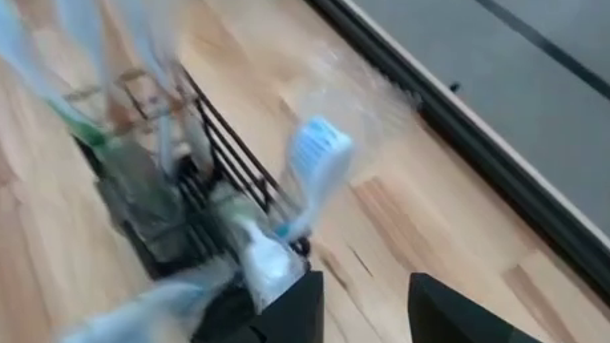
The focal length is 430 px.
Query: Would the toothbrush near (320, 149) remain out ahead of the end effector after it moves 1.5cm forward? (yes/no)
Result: Yes
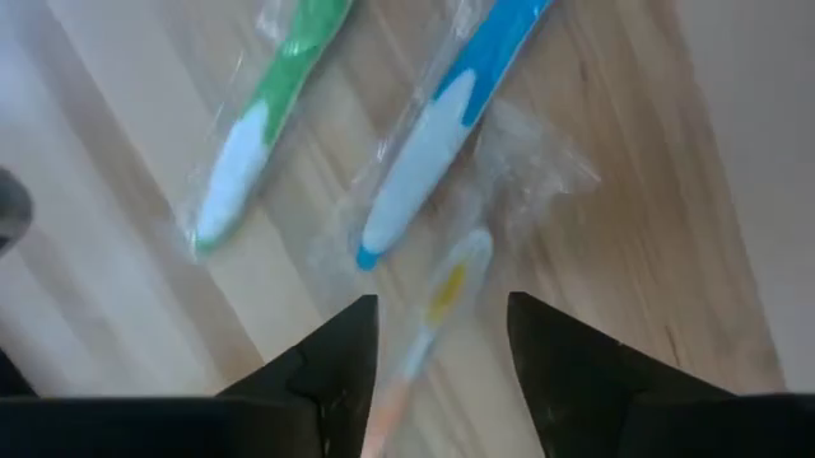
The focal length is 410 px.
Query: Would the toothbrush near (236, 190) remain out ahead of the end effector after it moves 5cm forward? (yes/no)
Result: No
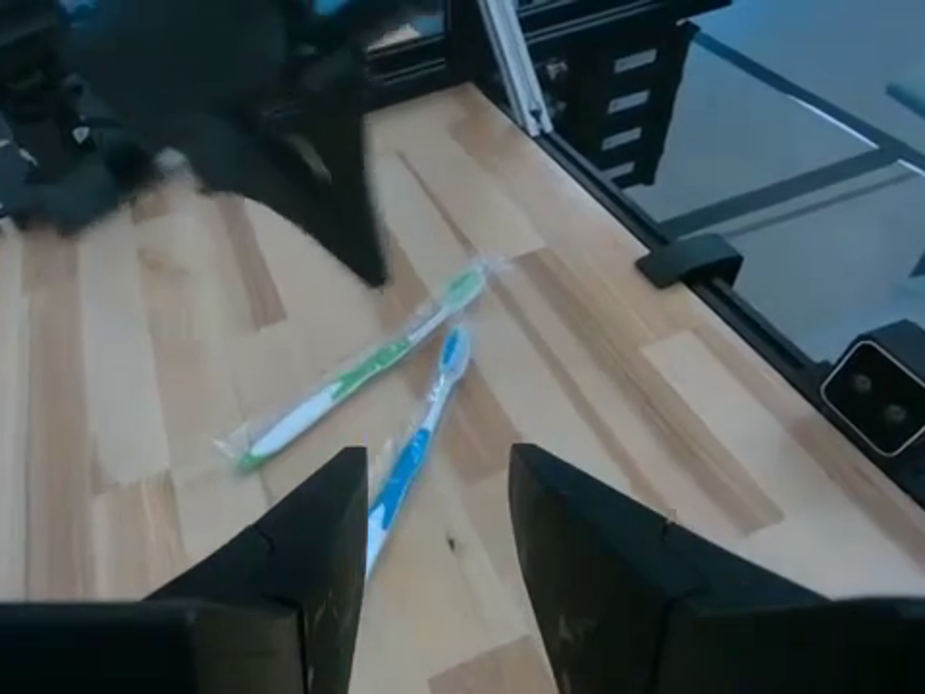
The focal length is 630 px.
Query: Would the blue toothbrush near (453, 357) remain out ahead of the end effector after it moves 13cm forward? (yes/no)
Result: Yes
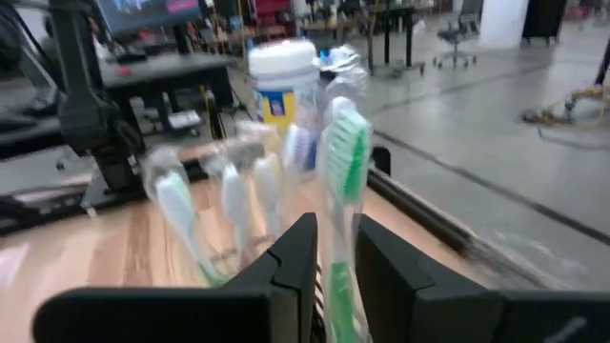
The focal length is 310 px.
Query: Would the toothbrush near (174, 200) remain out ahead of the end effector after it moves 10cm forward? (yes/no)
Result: No
